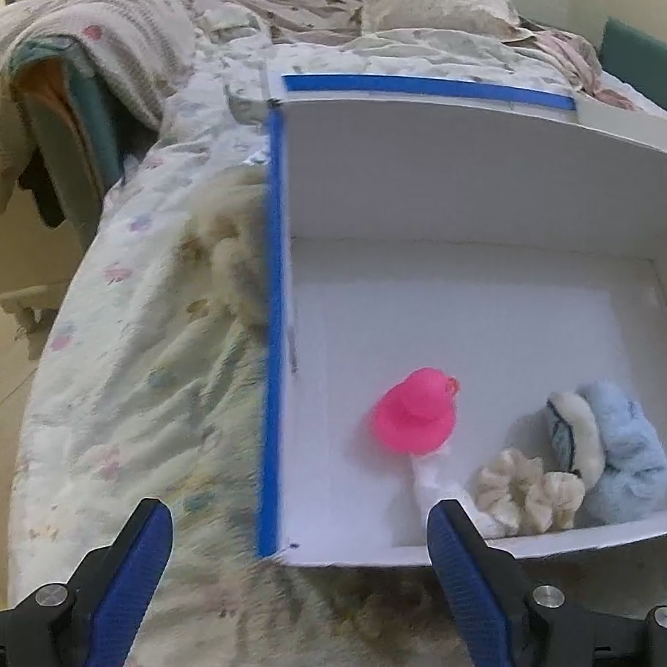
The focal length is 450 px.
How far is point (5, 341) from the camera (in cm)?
101.9
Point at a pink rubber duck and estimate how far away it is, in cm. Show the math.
Position in the image: (412, 420)
Opposite edges: (410, 453), (417, 370)
Size in pixels = sqrt((417 - 410)**2 + (453 - 370)**2) = 83 px
True size ~ 4.7 cm
Depth = focal length * true size / size in pixels = 450 * 4.7 / 83 = 25.5 cm
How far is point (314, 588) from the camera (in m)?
0.228
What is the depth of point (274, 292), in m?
0.174
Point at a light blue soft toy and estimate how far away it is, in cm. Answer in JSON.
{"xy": [635, 480], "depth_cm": 20.4}
